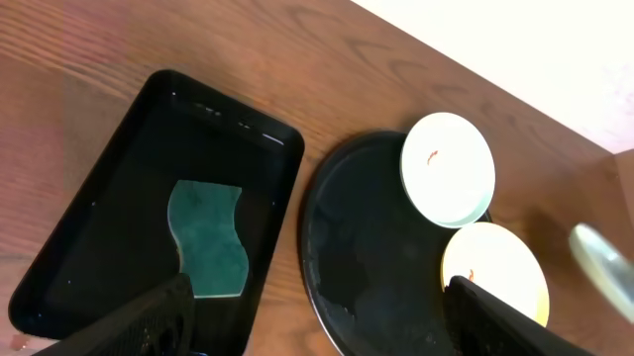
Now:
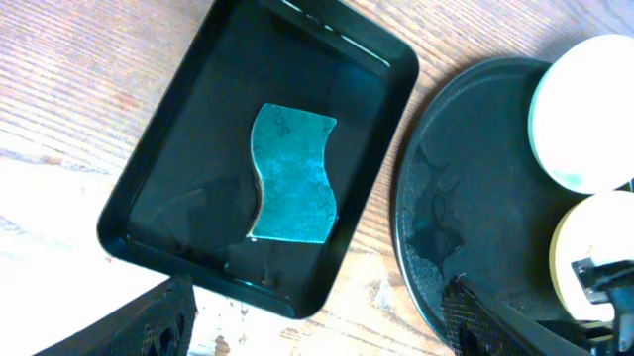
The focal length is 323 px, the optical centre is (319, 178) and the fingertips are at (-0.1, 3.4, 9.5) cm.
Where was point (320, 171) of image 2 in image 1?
[231, 233]
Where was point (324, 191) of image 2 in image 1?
[236, 249]
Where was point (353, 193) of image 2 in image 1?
[264, 249]
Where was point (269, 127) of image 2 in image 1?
[184, 199]
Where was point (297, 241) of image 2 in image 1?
[214, 297]
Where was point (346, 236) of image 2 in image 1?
[259, 286]
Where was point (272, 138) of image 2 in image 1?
[187, 209]
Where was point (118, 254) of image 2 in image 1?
[28, 331]
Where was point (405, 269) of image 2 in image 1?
[320, 314]
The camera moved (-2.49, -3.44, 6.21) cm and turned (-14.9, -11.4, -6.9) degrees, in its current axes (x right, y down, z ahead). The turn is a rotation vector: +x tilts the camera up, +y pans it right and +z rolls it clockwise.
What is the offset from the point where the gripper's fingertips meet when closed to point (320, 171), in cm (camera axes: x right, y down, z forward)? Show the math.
Match in image 1: (231, 233)
Lens distortion: small
With the camera's turn undone = (231, 233) rotated by (14.9, 11.4, 6.9) degrees = (297, 141)
Disparity in y = 141 - 171 = -30 px
Pixels from centre = 141 - 178 = -37 px
Depth = (focal length × move down - pixels from centre × move ahead) / disparity = (323 × (-3.44) - (-37) × 6.21) / (-30) = (-1111.12 - (-229.77)) / (-30) = -881.35 / (-30) = 29.4 cm
Right of the camera = (x - centre x) × depth / focal length = (320 - 319) × 29.4 / 323 = 0.1 cm
Down from the camera = (y - centre y) × depth / focal length = (171 - 178) × 29.4 / 323 = -0.6 cm
Offset = (right, down, depth) - fingertips = (0.1, -0.6, 29.4) - (-0.1, 3.4, 9.5) = (0.2, -4.0, 19.9) cm
Is that point where the fingertips would close? no
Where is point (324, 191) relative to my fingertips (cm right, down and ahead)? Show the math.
Match in image 1: (236, 249)
Lens distortion: small
With the camera's turn undone = (236, 249) rotated by (14.9, 11.4, 6.9) degrees = (301, 157)
Disparity in y = 157 - 191 = -34 px
Pixels from centre = 157 - 178 = -21 px
Depth = (focal length × move down - pixels from centre × move ahead) / disparity = (323 × (-3.44) - (-21) × 6.21) / (-34) = (-1111.12 - (-130.41)) / (-34) = -980.71 / (-34) = 28.8 cm
Right of the camera = (x - centre x) × depth / focal length = (324 - 319) × 28.8 / 323 = 0.4 cm
Down from the camera = (y - centre y) × depth / focal length = (191 - 178) × 28.8 / 323 = 1.2 cm
Offset = (right, down, depth) - fingertips = (0.4, 1.2, 28.8) - (-0.1, 3.4, 9.5) = (0.5, -2.2, 19.3) cm
Is that point where the fingertips would close? no
